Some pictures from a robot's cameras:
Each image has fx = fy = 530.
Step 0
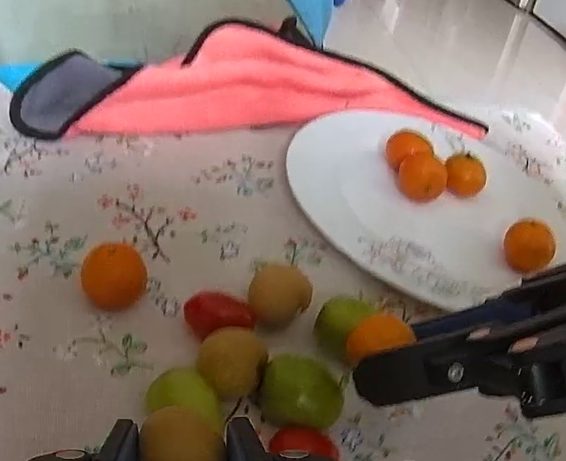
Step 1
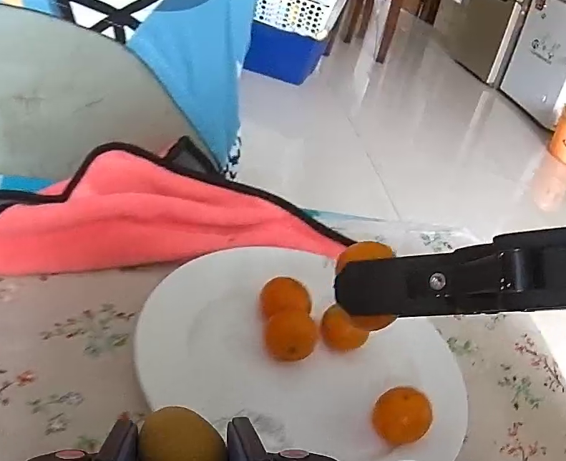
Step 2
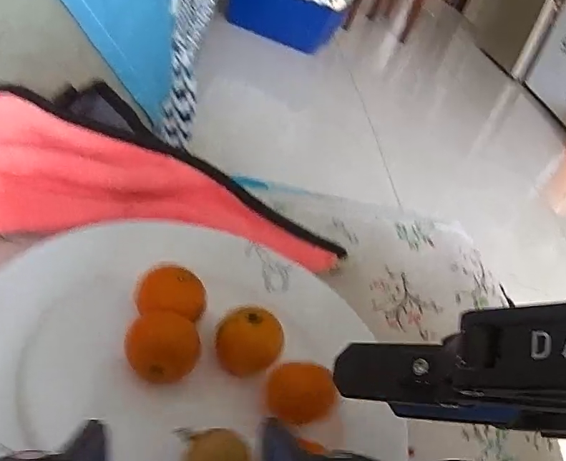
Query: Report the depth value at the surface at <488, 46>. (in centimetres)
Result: Depth: 303.0 cm.
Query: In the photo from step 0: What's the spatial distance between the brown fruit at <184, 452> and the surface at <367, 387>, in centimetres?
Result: approx 7.2 cm
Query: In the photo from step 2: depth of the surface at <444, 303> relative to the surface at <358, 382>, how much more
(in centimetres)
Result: That's about 17.7 cm.
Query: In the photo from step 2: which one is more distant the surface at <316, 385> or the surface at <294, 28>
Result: That would be the surface at <294, 28>.
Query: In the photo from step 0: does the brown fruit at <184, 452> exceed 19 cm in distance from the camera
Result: no
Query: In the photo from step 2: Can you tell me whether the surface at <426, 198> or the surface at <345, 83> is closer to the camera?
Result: The surface at <426, 198> is nearer.
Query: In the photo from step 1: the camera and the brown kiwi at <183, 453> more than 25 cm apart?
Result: no
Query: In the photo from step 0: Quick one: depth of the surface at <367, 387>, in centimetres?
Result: Roughly 17.3 cm.
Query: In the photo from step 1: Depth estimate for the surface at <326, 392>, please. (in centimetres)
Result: I'd estimate 29.8 cm.
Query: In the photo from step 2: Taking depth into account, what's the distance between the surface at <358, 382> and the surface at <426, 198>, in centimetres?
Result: 108.5 cm
